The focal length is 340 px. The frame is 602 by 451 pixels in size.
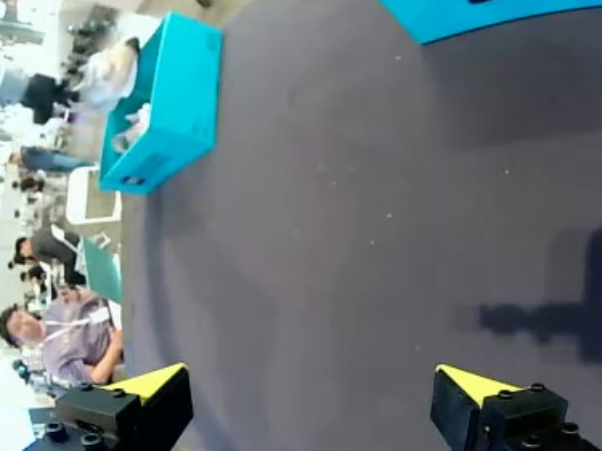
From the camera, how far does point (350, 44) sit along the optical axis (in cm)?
41.2

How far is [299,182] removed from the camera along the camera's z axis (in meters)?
0.45

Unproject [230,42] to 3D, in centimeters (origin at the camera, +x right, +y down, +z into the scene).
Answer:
(-15.2, -39.2, 63.5)

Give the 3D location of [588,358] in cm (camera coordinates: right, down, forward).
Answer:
(24.8, 11.0, 19.5)

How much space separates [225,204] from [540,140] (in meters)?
0.47

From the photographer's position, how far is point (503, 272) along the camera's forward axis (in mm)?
264

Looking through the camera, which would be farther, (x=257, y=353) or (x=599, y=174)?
(x=257, y=353)

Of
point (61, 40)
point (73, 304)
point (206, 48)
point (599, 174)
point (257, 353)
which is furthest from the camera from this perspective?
point (61, 40)

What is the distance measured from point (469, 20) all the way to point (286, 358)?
47.6cm

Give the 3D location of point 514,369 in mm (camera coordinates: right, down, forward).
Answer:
(195, 129, 242)

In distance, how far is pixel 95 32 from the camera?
5.02m

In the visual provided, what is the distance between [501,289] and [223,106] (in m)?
0.56

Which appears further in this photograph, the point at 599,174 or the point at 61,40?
the point at 61,40

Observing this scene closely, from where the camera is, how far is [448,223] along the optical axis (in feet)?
1.01

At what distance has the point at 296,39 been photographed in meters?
0.49

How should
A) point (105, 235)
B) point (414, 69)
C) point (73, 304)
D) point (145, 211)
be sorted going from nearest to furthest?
point (414, 69)
point (145, 211)
point (73, 304)
point (105, 235)

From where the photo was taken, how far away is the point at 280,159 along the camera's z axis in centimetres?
48.2

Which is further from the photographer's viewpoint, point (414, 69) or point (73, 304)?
point (73, 304)

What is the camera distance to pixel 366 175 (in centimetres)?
37.8

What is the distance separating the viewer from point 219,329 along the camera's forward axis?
55.3 cm

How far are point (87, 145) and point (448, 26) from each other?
249.01 inches

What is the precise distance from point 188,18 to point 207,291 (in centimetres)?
56.9

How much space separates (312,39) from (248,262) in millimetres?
360
